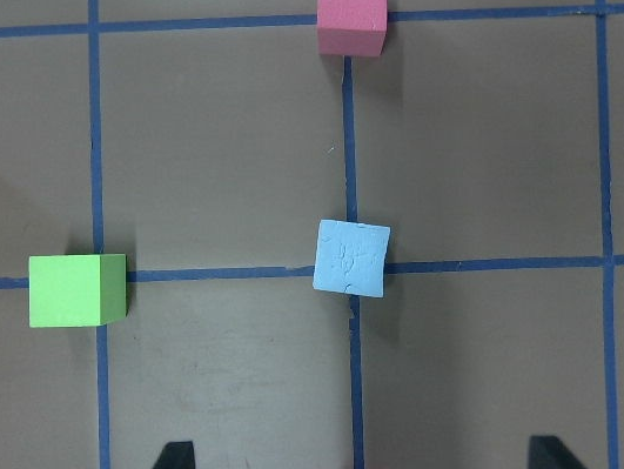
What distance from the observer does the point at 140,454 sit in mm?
513

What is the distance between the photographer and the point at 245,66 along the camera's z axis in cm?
52.7

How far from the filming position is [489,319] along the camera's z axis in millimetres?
513

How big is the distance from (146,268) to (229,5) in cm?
26.4

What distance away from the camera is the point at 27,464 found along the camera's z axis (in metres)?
0.514

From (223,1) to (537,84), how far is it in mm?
309

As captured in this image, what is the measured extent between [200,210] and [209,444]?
223 mm

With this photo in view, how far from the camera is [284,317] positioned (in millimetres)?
516

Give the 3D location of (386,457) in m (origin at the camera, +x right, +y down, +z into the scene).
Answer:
(0.070, 0.212, 0.509)

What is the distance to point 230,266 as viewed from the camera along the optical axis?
20.46 inches

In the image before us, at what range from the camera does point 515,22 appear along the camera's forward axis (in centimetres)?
52.5

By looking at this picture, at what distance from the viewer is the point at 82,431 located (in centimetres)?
51.4

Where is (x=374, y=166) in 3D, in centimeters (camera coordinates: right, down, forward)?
(5.9, -6.5, 52.2)

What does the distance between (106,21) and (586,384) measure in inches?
22.59

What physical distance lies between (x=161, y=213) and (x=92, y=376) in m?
0.169

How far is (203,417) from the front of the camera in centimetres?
51.3

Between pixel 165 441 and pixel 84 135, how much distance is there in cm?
30.2

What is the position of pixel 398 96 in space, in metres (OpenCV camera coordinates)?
(0.083, -0.131, 0.524)
